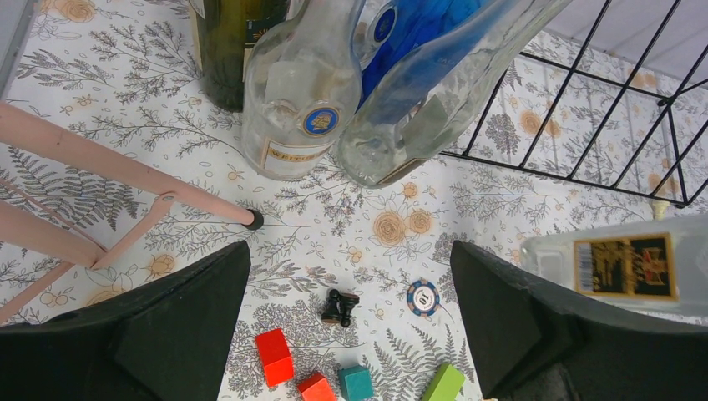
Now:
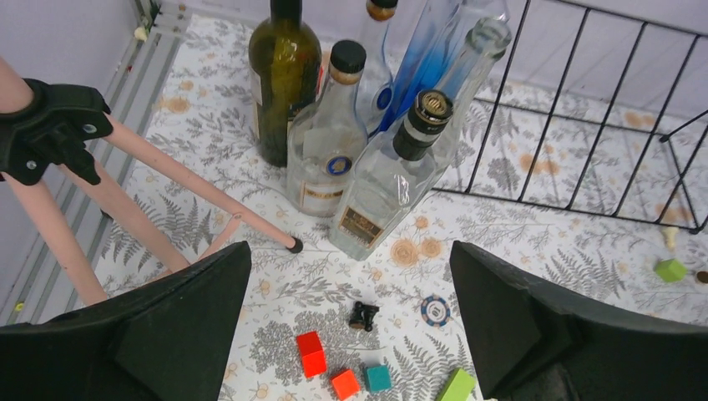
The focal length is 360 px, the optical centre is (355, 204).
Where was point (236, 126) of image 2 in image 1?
[169, 49]
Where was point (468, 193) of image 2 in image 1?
[464, 156]
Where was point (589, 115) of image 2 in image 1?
[594, 69]
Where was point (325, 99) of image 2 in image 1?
[307, 17]
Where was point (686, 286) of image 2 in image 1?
hidden
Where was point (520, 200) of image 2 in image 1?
[520, 167]
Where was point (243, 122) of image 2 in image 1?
[179, 44]
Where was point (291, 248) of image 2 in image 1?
[249, 225]
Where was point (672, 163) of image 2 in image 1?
[668, 130]
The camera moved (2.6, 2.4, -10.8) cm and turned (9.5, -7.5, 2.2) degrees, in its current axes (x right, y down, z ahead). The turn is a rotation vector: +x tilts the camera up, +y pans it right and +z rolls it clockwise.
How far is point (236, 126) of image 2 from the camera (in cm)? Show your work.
Match in image 1: (169, 49)
Lens distortion: small
With the camera's turn undone = (169, 49) rotated by (-9.5, 7.5, -2.2) degrees = (229, 127)
Shift in x = 229 - 236 = -7 px, too small to triangulate
Estimated depth ≈ 53.0 cm
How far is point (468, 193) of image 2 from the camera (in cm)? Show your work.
Match in image 1: (464, 156)
Lens distortion: small
With the camera's turn undone = (464, 156) rotated by (-9.5, 7.5, -2.2) degrees = (516, 210)
Shift in x = 516 - 468 = 48 px
Pixels from centre = 516 - 355 = 161 px
Depth = (focal length * move right - pixels from centre * move ahead) / shift = (360 * 2.6 - 161 * (-10.8)) / 48 = (936 - (-1738.8)) / 48 = 2674.8 / 48 = 55.7 cm
